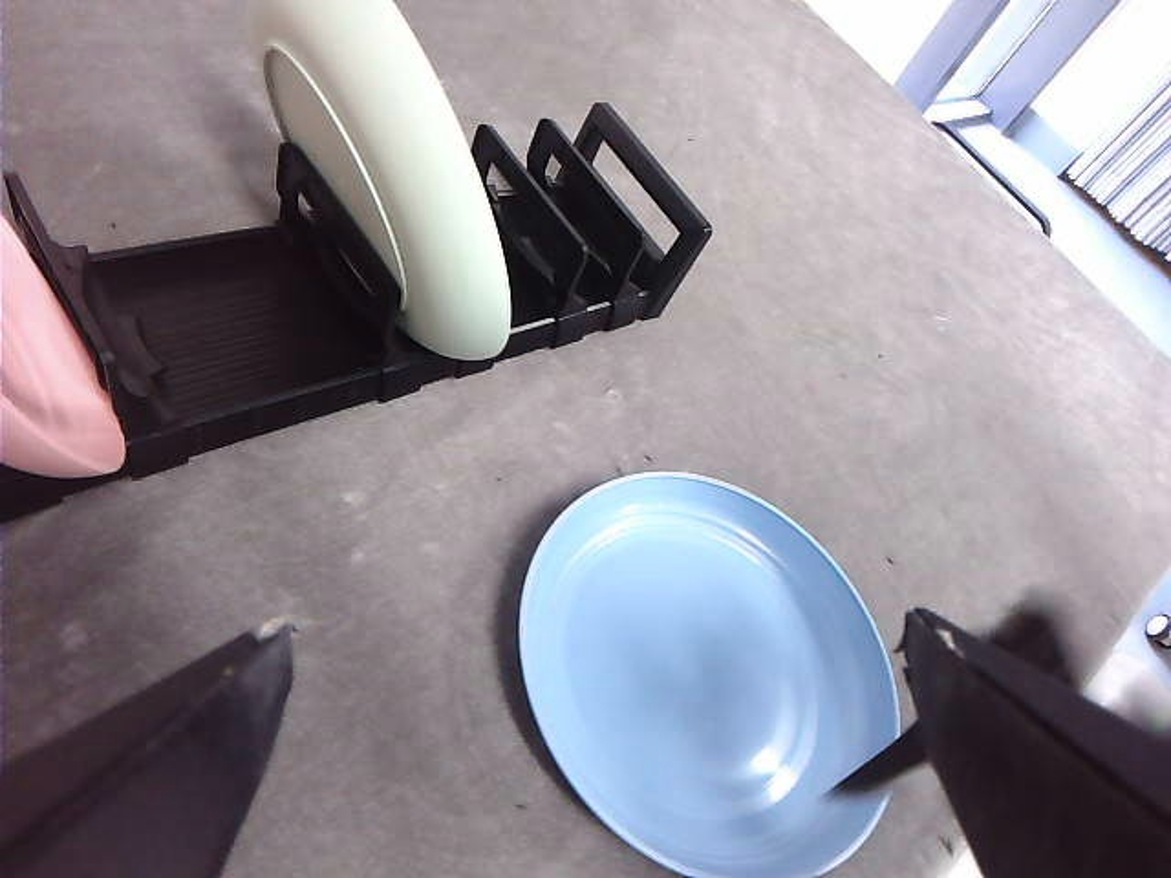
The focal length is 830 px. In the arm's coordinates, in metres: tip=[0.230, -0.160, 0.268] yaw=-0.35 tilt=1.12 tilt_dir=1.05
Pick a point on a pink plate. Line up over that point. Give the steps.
Pink plate: pixel (46, 366)
Where the gripper would land: below the image
Gap right in the image ≈ -0.175 m
Gap up in the image ≈ 0.194 m
Image right, in the arm's axes = (cos(yaw), sin(yaw)) = (cos(-0.35), sin(-0.35)) = (0.939, -0.343)
Image up, in the arm's axes = (-sin(yaw), cos(yaw)) = (0.343, 0.939)
Move = gap right × image right + gap up × image up = -0.175 × (0.939, -0.343) + 0.194 × (0.343, 0.939) = (-0.098, 0.242) m
Goal = tip + move = (0.230, -0.160) + (-0.098, 0.242) = (0.132, 0.082) m
Distance to move = √((-0.098)² + 0.242²) = 0.261 m
Lined up before the move (within 0.02 m)? 0.261 ≥ 0.02, so no
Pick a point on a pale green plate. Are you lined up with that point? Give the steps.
Pale green plate: pixel (394, 183)
Where the gripper would land: below the image
Gap right in the image ≈ -0.053 m
Gap up in the image ≈ 0.222 m
Image right, in the arm's axes = (cos(yaw), sin(yaw)) = (cos(-0.35), sin(-0.35)) = (0.939, -0.343)
Image up, in the arm's axes = (-sin(yaw), cos(yaw)) = (0.343, 0.939)
Move = gap right × image right + gap up × image up = -0.053 × (0.939, -0.343) + 0.222 × (0.343, 0.939) = (0.026, 0.227) m
Goal = tip + move = (0.230, -0.160) + (0.026, 0.227) = (0.256, 0.067) m
Distance to move = √(0.026² + 0.227²) = 0.228 m
Lined up (within 0.02 m)? 0.228 ≥ 0.02, so no
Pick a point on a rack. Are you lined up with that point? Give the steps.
Rack: pixel (222, 350)
Where the gripper would land: below the image
Gap right in the image ≈ -0.121 m
Gap up in the image ≈ 0.247 m
Image right, in the arm's axes = (cos(yaw), sin(yaw)) = (cos(-0.35), sin(-0.35)) = (0.939, -0.343)
Image up, in the arm's axes = (-sin(yaw), cos(yaw)) = (0.343, 0.939)
Move = gap right × image right + gap up × image up = -0.121 × (0.939, -0.343) + 0.247 × (0.343, 0.939) = (-0.029, 0.273) m
Goal = tip + move = (0.230, -0.160) + (-0.029, 0.273) = (0.201, 0.113) m
Distance to move = √((-0.029)² + 0.273²) = 0.275 m
Lined up (within 0.02 m)? 0.275 ≥ 0.02, so no
